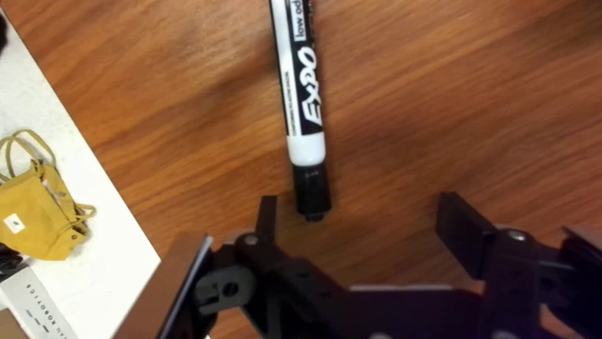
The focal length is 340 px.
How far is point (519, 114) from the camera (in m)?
0.155
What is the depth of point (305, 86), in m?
0.145
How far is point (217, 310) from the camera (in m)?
0.113
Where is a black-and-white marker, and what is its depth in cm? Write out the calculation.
Pixel: (304, 104)
Endpoints: (283, 111), (321, 107)
Span in the image = √((321 - 283)² + (111 - 107)²) = 38 px
True span ≈ 1.6 cm
Depth = focal length · true span / span in the image = 340 · 1.6 / 38 = 14.3 cm
